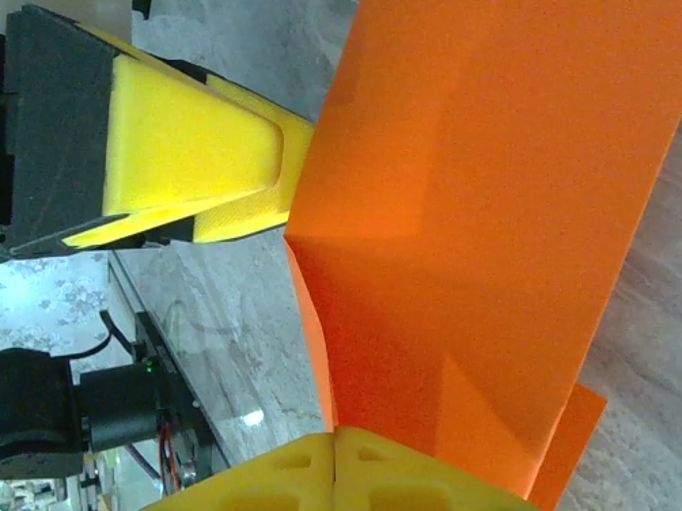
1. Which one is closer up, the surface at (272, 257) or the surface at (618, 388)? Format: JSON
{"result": "surface at (618, 388)"}
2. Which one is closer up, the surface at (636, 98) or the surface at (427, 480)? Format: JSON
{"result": "surface at (427, 480)"}
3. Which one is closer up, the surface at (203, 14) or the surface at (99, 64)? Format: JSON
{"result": "surface at (99, 64)"}
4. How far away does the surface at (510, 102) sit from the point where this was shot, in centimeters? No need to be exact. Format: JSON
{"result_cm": 11}
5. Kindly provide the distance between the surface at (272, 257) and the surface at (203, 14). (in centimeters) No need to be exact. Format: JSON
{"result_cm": 15}
